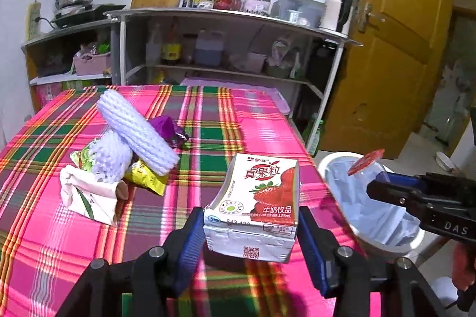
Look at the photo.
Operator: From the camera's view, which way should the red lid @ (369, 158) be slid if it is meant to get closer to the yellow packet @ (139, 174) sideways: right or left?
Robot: left
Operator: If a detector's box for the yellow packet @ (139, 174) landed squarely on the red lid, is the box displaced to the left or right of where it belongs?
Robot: right
